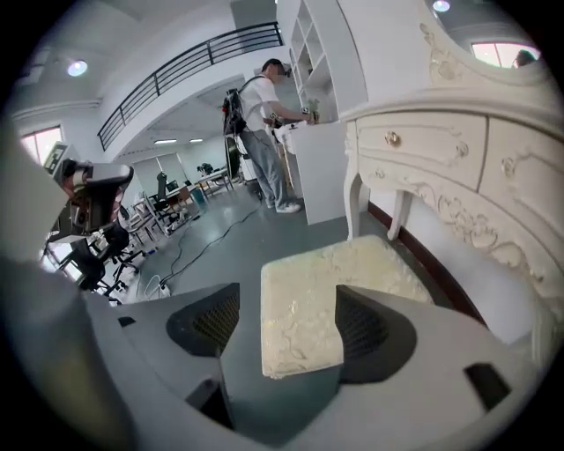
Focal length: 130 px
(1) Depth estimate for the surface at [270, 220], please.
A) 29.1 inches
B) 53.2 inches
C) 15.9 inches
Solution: B)
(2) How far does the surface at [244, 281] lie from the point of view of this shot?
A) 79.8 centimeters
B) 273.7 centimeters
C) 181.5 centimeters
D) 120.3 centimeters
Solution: A)
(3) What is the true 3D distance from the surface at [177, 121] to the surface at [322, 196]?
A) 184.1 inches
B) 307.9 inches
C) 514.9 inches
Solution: A)
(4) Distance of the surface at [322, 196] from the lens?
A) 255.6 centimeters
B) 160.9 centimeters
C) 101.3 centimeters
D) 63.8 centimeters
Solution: C)
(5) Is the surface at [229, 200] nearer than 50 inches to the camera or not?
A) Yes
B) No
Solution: B)
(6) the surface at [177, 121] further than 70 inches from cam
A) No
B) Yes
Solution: B)
